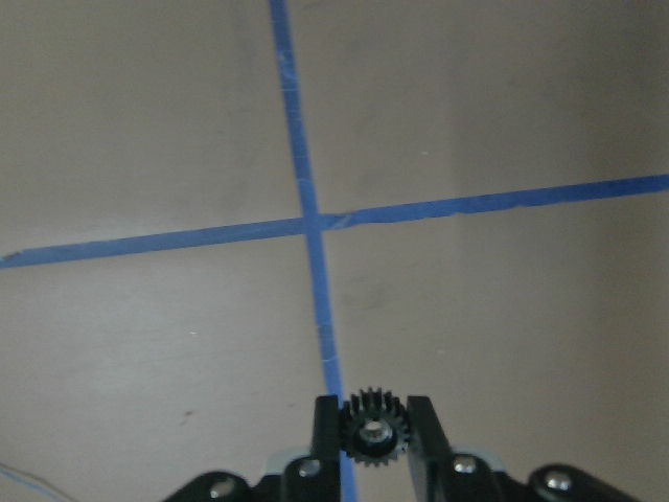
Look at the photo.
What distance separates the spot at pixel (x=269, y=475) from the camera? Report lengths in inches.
4.3 inches
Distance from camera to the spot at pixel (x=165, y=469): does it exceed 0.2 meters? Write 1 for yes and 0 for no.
1
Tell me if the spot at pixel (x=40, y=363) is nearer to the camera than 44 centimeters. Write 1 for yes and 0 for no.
1
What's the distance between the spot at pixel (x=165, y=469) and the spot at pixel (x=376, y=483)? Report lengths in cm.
13.7 centimeters
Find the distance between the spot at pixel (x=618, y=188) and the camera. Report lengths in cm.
28.6 centimeters
